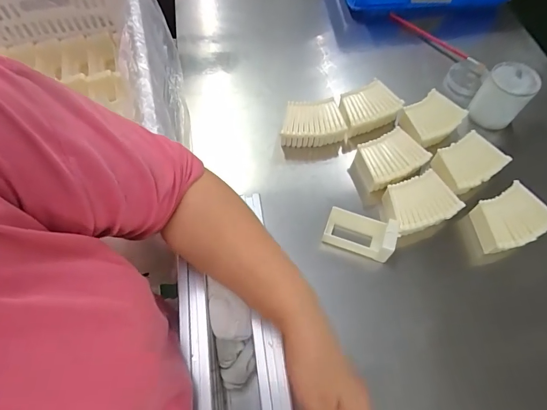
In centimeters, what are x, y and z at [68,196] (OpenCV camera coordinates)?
(-12.3, -0.5, 21.0)

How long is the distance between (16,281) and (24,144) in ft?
0.234

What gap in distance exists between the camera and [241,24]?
1.092m

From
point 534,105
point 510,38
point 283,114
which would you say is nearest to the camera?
point 283,114

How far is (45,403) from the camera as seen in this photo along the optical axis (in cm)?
17.8

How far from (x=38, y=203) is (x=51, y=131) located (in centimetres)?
4.0

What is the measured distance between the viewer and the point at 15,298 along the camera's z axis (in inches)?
6.79

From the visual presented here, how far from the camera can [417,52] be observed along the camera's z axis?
2.802 feet

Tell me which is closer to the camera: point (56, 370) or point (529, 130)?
point (56, 370)

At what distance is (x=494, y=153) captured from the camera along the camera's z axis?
0.586 m

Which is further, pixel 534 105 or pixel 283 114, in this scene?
pixel 534 105

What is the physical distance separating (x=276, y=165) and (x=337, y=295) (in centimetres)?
25.4

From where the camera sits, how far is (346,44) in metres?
0.911

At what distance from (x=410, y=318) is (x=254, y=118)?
1.419ft

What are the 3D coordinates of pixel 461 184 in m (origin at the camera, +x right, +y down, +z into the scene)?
(0.300, -0.032, 0.560)

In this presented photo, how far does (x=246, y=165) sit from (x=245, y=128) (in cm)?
7.1

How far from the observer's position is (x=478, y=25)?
89.8 cm

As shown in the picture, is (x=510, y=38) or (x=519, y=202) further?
(x=510, y=38)

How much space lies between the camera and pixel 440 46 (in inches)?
32.61

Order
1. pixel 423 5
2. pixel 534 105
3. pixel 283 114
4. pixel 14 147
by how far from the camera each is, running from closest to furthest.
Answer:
pixel 14 147 → pixel 283 114 → pixel 423 5 → pixel 534 105

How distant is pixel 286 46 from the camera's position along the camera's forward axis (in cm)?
112.9

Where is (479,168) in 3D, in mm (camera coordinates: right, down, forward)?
(335, -59, 571)

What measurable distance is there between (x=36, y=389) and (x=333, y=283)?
0.420 m
